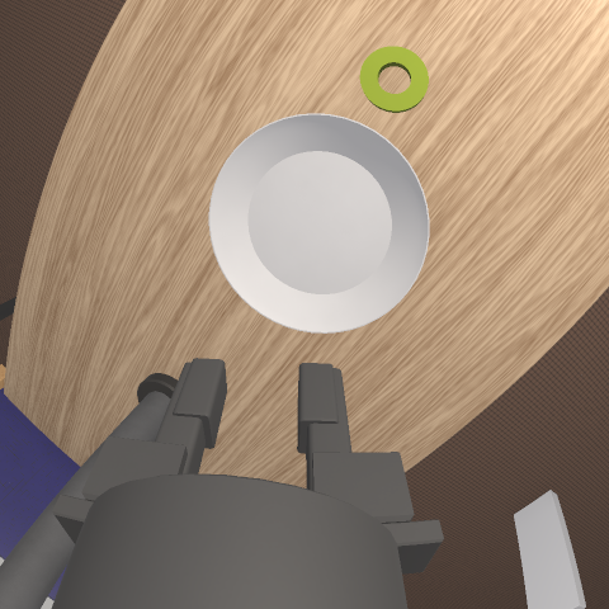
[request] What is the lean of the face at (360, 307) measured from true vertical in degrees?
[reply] 59°.
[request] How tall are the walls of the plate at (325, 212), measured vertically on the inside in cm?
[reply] 2.2 centimeters.
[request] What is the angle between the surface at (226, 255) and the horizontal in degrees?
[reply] 33°.
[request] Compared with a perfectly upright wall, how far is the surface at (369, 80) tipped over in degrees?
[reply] 90°.
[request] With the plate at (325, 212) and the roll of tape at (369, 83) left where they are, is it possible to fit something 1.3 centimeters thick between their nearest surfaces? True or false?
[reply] True.
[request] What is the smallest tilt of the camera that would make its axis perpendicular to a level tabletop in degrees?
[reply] 25°.
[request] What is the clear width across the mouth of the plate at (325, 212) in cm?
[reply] 22.6 centimeters.
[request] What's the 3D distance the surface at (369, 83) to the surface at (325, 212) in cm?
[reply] 14.0 centimeters.
